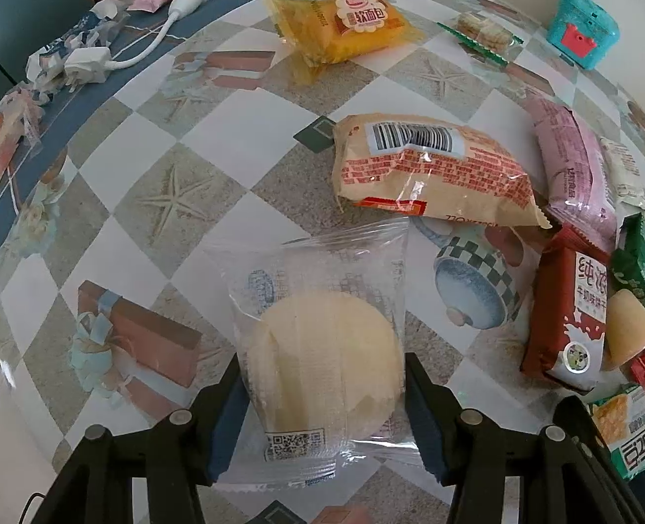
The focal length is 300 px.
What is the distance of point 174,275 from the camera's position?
13.6cm

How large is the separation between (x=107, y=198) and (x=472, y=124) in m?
0.234

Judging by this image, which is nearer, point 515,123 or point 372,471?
point 372,471

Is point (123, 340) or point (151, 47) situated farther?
point (151, 47)

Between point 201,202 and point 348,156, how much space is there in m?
0.084

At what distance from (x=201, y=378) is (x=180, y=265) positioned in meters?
0.056

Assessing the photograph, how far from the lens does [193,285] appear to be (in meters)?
0.135

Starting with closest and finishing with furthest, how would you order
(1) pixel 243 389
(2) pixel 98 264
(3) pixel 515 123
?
1. (1) pixel 243 389
2. (2) pixel 98 264
3. (3) pixel 515 123

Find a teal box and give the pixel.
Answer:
(583, 25)

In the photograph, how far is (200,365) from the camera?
0.406 feet

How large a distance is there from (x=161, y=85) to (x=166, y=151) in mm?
80

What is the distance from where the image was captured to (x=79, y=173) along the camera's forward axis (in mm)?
161

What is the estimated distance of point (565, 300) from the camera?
104 millimetres

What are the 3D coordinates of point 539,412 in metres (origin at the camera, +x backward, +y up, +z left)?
(-0.111, -0.075, -0.112)

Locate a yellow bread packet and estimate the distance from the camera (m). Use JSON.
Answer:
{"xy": [343, 21], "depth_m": 0.143}

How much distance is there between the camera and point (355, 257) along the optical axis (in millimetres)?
110

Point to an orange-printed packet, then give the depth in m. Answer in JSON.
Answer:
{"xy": [428, 169], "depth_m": 0.110}

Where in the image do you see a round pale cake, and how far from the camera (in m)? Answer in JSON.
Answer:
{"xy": [318, 362], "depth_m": 0.091}

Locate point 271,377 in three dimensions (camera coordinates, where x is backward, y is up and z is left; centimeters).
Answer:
(-9.0, -3.7, 1.6)

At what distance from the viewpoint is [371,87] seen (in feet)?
0.560

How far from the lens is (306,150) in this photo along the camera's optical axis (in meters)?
0.156
